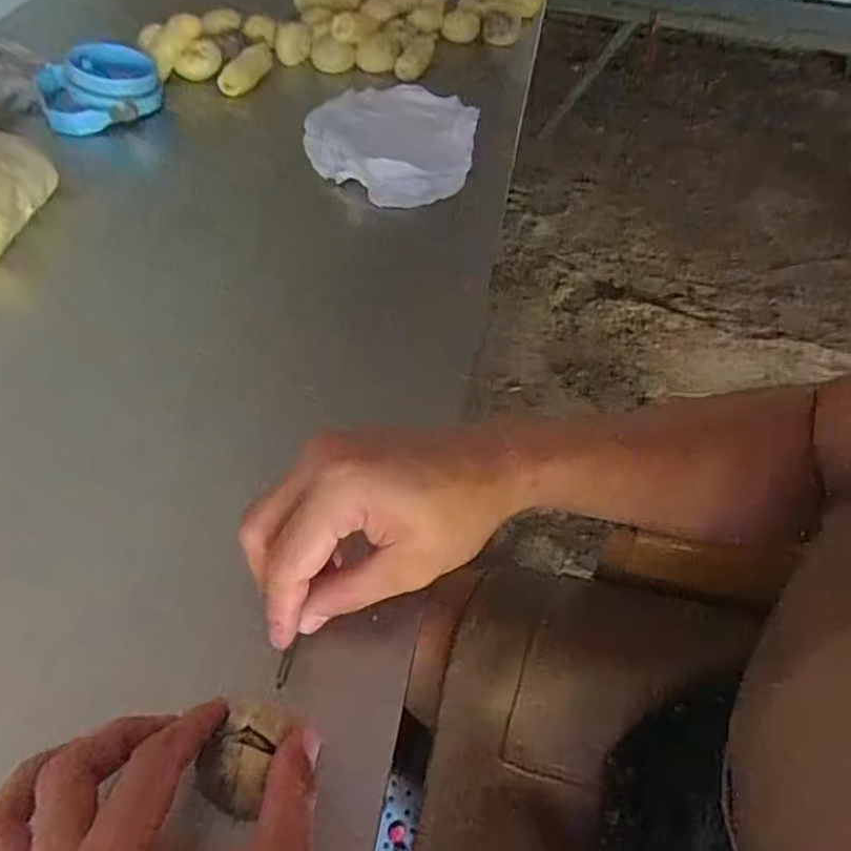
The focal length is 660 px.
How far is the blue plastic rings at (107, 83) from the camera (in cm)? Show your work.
Edge pixels: (37, 89), (164, 89)
True span ≈ 12.0 cm
Span in pixels = 164 − 37 = 127 px
Depth = focal length × true span ÷ span in pixels = 660 × 12.0 ÷ 127 = 62.4 cm
